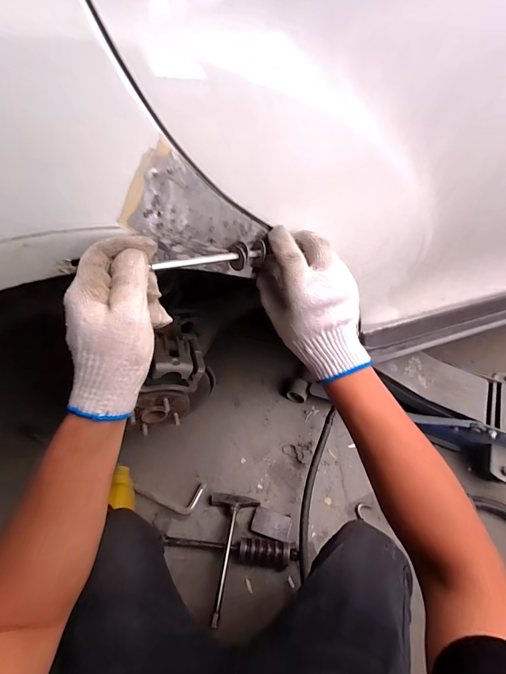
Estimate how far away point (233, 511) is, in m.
0.773
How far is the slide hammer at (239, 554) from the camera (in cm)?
80.3
